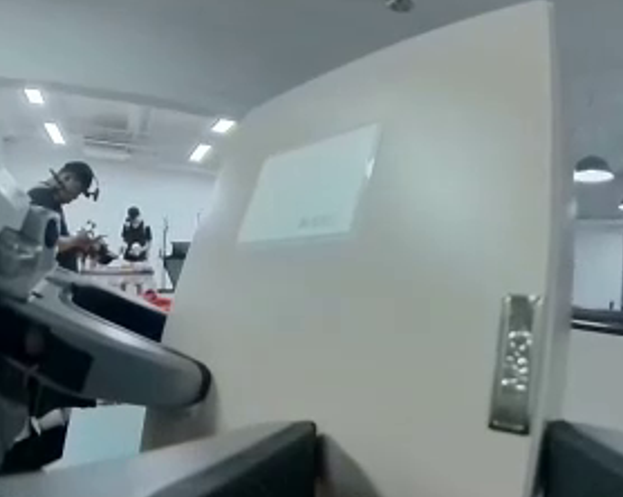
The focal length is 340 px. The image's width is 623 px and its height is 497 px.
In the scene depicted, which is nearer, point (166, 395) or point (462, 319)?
point (462, 319)

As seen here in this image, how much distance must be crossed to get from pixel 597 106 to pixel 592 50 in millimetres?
1228

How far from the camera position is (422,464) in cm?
7.1

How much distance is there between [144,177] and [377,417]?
754.2 centimetres

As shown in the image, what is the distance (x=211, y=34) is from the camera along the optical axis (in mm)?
2571

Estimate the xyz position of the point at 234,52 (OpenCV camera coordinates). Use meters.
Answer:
(-0.711, -1.585, 2.684)

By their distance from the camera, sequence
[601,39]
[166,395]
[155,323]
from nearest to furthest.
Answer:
[166,395]
[155,323]
[601,39]

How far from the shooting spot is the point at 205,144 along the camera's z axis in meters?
6.03

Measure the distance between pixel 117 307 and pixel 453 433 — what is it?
245mm

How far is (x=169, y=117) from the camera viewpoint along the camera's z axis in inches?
229.46

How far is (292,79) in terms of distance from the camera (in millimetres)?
2940

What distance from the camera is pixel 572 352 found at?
481mm

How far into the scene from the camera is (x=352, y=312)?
0.10 meters

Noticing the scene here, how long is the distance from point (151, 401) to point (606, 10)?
12.968 ft

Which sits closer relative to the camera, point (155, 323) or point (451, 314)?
point (451, 314)

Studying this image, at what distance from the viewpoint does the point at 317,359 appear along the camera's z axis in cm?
10.7

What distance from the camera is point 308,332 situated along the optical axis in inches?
4.39

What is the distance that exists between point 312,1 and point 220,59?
3.319 feet

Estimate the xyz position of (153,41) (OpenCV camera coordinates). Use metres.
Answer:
(-1.266, -1.506, 2.388)

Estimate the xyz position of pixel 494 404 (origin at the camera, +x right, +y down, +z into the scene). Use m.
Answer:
(0.039, 0.036, 0.064)

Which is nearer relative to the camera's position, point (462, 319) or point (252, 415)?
point (462, 319)

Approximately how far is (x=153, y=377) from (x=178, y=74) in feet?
9.52

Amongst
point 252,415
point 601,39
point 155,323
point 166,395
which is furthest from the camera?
point 601,39
